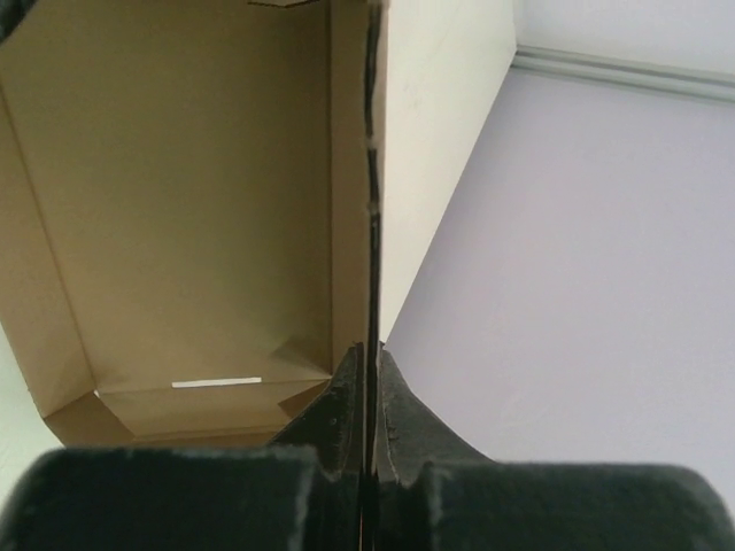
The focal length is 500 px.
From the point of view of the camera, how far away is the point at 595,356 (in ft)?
2.130

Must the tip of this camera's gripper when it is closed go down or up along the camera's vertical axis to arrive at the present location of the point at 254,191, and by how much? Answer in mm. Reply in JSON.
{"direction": "up", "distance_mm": 57}

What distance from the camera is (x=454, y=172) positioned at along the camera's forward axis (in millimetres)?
737

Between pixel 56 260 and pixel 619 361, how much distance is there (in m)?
0.636

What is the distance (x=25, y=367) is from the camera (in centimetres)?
23.8

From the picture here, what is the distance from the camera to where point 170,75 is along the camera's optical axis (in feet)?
0.668

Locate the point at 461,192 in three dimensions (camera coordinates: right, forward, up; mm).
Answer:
(146, 768, 129)

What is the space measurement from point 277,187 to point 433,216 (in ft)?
1.674

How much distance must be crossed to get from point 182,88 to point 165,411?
0.553 feet

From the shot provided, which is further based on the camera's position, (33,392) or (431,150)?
(431,150)

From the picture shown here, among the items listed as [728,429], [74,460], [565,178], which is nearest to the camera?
[74,460]

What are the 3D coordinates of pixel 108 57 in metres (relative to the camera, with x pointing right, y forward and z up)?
(-0.103, 0.196, 0.086)

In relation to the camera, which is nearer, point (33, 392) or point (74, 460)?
point (74, 460)

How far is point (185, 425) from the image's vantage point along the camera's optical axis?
265mm

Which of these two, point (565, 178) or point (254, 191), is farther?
point (565, 178)

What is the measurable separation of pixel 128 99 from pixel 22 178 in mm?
57

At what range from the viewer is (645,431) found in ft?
1.990

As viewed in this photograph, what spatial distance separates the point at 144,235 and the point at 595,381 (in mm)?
595

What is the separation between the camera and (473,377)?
69.2cm

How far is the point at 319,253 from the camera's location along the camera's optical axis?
25.8cm

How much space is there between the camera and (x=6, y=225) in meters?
0.211

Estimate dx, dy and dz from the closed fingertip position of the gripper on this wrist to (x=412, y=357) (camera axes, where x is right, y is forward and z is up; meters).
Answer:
(0.066, 0.577, -0.103)

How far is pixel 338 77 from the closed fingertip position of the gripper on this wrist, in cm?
11.8

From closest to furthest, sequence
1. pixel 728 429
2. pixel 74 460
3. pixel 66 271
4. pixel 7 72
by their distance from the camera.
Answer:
1. pixel 74 460
2. pixel 7 72
3. pixel 66 271
4. pixel 728 429

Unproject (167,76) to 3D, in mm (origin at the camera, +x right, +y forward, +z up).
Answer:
(-82, 204, 82)

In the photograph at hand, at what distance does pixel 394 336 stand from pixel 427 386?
88mm

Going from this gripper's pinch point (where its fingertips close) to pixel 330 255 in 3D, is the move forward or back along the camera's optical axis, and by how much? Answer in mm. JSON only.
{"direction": "forward", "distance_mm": 110}
